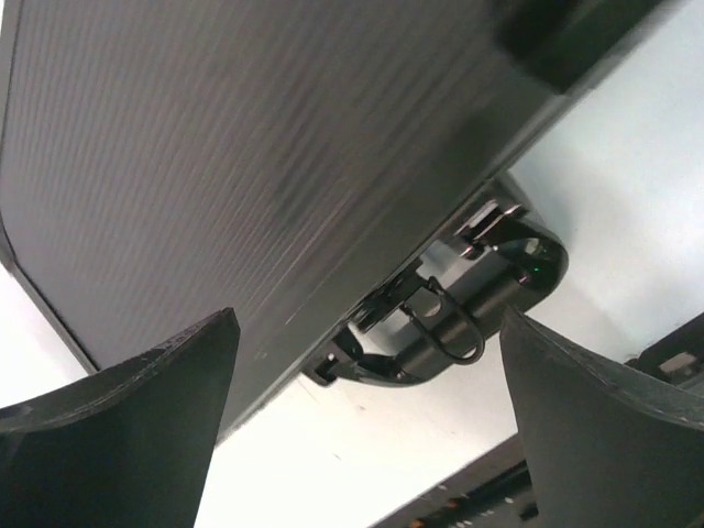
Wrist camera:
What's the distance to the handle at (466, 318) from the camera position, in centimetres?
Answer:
22.9
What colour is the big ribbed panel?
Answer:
The big ribbed panel is grey.
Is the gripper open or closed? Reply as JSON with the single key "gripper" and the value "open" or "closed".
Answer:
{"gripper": "open"}
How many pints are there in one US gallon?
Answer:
There are 8 pints in one US gallon.
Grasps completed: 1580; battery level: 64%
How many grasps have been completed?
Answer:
1580 grasps have been completed.
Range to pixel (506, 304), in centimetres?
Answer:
22.0
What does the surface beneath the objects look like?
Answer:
It is a plain, pale white surface.
